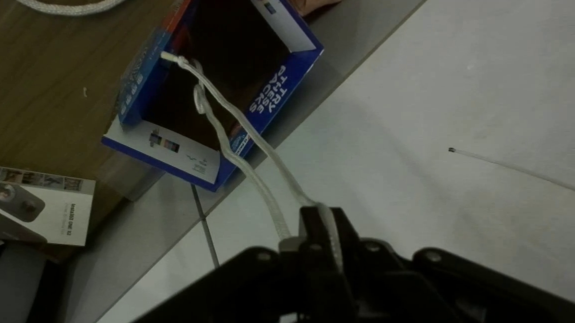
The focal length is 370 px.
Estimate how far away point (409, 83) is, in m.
0.40
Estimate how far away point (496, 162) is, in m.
0.27
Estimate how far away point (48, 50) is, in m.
0.57
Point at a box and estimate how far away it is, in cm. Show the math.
Pixel: (0, 202)
Endpoints: (5, 239), (16, 169)
Size in pixels = √((16 - 5)² + (239 - 169)²) = 71 px
Real size ≈ 12.1 cm
Distance from the camera = focal length × real size / size in pixels = 370 × 12.1 / 71 = 63.1 cm
